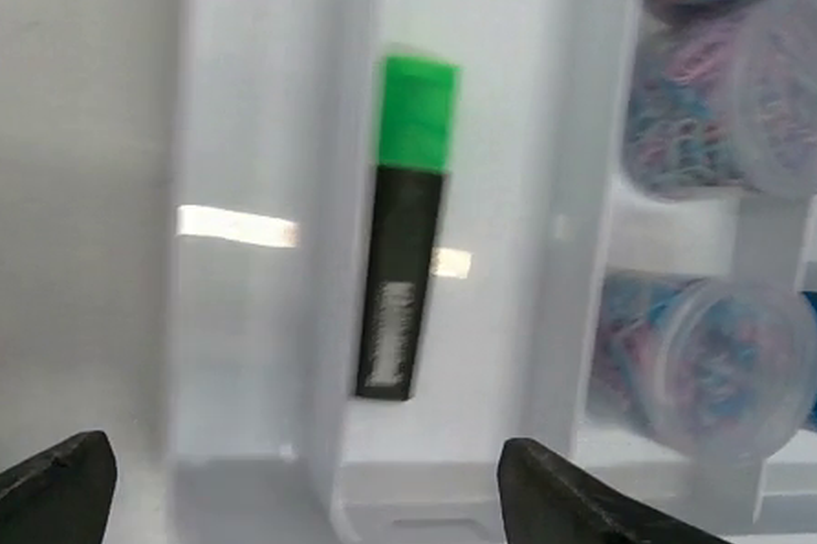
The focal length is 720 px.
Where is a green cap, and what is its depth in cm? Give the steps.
Position in the image: (418, 85)
Edge pixels: (409, 167), (422, 57)
Apparent size = √((422 − 409)² + (167 − 57)²) = 111 px
True size ≈ 3.2 cm
Distance from the camera = focal length × true size ÷ apparent size = 720 × 3.2 ÷ 111 = 20.8 cm
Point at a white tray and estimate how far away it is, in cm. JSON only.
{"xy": [292, 469], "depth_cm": 24.0}
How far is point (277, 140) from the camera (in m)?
0.22
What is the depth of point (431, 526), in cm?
23.5
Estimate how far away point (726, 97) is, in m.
0.20
